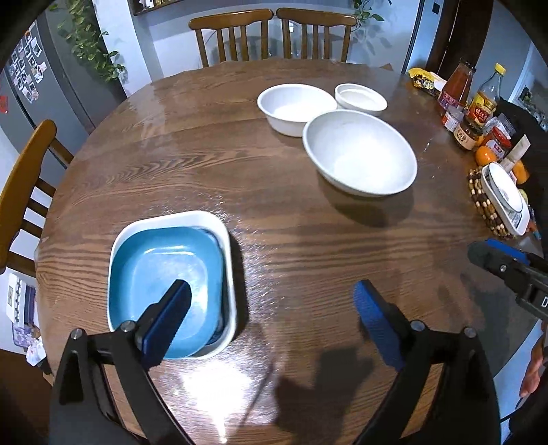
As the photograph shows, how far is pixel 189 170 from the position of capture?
273mm

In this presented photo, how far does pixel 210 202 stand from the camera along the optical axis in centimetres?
24.8

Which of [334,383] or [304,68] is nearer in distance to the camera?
[334,383]

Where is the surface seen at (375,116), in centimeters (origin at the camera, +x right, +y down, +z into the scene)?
(14.8, -15.9, 25.7)

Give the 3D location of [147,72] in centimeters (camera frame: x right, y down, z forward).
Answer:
(-79.5, -94.2, 86.6)

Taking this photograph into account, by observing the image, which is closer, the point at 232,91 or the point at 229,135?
the point at 229,135

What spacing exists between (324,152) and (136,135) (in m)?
0.361

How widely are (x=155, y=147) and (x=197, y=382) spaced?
1.153 feet

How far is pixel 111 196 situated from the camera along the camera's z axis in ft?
0.850

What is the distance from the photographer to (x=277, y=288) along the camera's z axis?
0.201m

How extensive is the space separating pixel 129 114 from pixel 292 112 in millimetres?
404

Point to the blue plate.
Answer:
(164, 283)

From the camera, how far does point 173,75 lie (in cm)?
46.3

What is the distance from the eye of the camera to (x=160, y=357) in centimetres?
6.7

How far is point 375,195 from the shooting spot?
19.2 cm

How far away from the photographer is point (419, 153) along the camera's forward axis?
29.2cm

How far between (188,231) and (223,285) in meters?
0.064

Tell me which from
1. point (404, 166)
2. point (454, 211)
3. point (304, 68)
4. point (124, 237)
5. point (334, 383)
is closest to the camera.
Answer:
point (334, 383)
